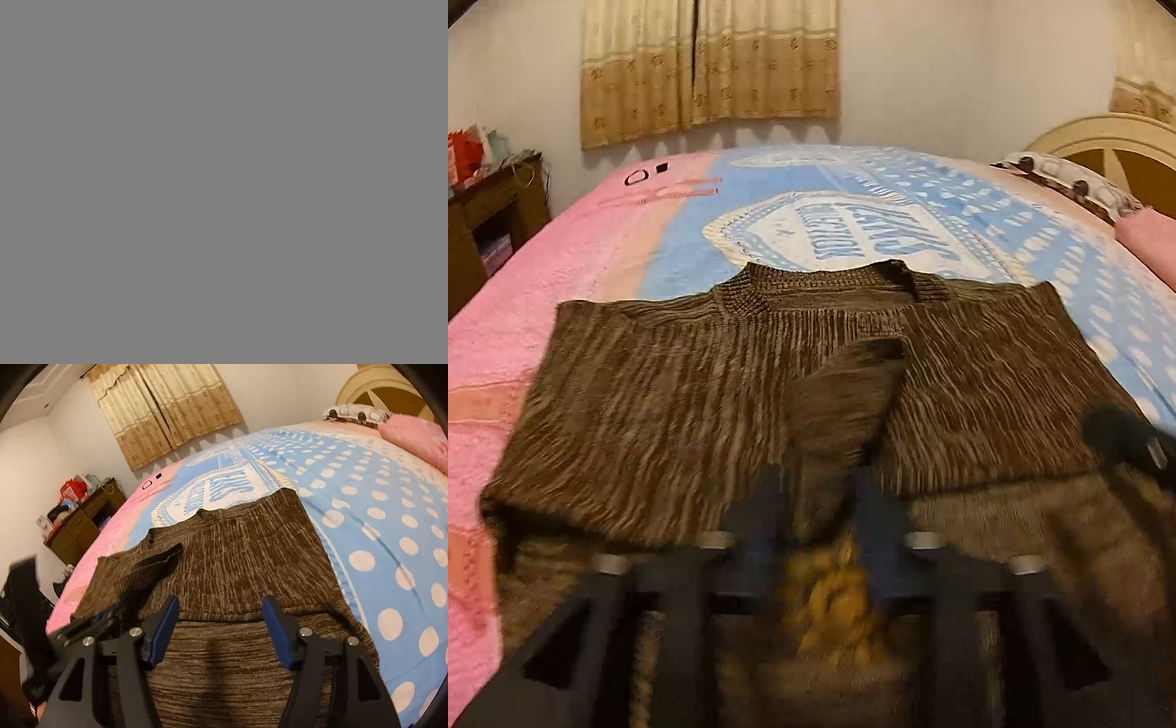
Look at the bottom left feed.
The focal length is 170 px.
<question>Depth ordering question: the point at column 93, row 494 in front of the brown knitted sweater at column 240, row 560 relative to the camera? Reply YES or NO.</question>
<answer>NO</answer>
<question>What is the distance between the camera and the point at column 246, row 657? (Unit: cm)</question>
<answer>approximately 11.9 centimeters</answer>
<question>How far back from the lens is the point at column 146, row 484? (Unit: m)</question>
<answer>approximately 0.923 meters</answer>
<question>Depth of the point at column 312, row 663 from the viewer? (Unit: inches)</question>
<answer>approximately 2.0 inches</answer>
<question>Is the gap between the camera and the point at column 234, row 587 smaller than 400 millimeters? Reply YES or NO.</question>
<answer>YES</answer>
